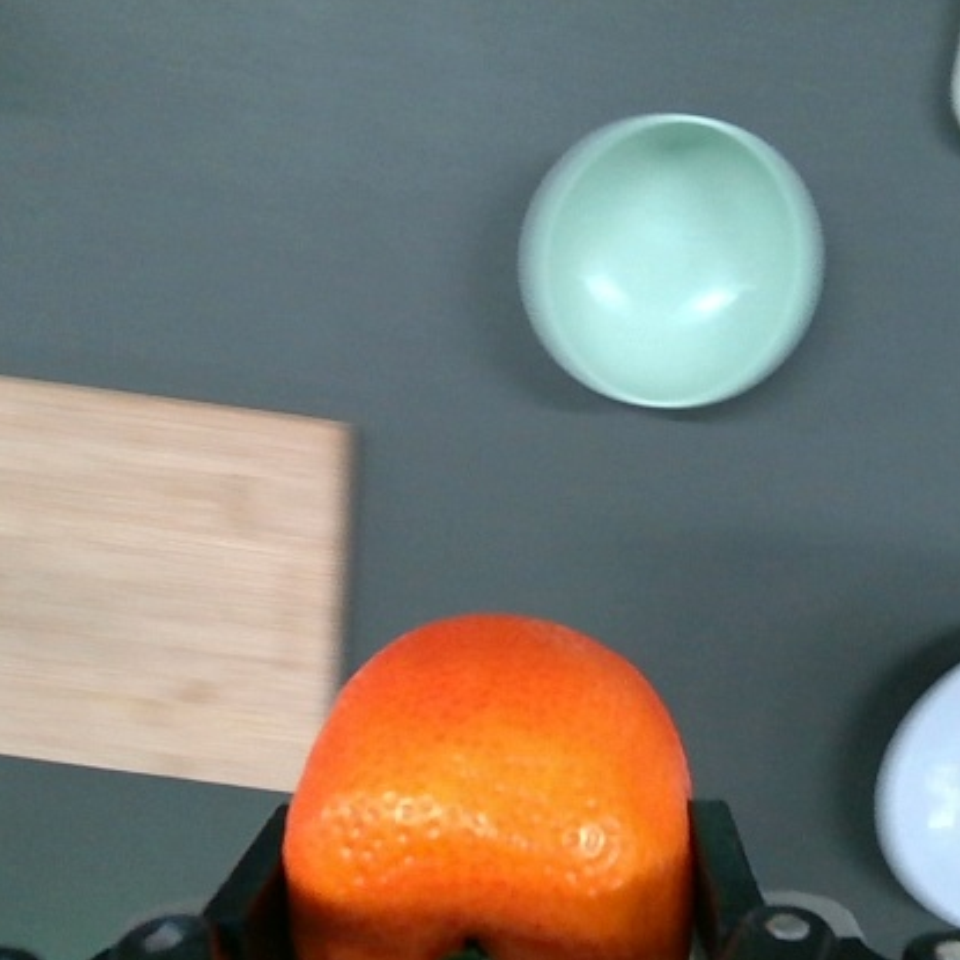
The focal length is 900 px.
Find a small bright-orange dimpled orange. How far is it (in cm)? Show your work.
Location: (489, 843)
Endpoints: (285, 850), (688, 850)
Span in the image = 688 - 285 = 403 px
True span: about 5.9 cm
Depth = focal length * true span / span in the image = 900 * 5.9 / 403 = 13.2 cm
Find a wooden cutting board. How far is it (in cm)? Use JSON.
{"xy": [72, 577], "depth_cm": 52.9}
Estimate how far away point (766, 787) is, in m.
0.567
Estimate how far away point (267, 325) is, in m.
0.494
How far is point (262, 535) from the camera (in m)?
0.516
